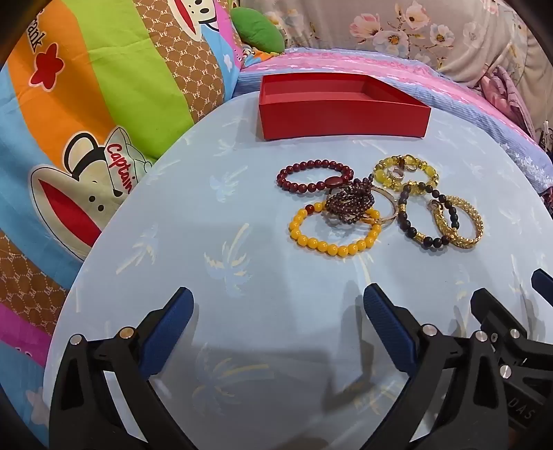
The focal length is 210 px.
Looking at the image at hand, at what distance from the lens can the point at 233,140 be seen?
10.46 inches

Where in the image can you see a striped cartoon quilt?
[86,121]

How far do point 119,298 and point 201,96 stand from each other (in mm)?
371

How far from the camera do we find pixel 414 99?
235mm

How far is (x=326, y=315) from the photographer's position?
0.115 m

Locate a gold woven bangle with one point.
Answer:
[468, 237]

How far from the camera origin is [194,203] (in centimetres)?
18.8

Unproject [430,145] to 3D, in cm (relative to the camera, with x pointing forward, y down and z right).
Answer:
(23.0, -11.3, 22.1)

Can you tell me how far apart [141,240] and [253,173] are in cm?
12.7

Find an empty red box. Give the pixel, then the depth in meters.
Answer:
(342, 119), 0.231 meters

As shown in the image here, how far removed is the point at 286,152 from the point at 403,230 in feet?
0.487

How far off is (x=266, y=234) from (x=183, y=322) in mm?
87

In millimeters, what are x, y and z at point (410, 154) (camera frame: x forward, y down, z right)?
(197, -79, 151)

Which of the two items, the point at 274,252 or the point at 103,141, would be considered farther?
the point at 103,141

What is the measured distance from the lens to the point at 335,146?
23.2 cm

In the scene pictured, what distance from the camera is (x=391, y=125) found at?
23.3 centimetres

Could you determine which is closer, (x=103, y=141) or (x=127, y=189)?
(x=103, y=141)

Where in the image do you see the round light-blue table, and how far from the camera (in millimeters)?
(241, 207), 179 millimeters

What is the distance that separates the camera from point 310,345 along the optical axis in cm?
10.4

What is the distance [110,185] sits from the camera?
0.235m
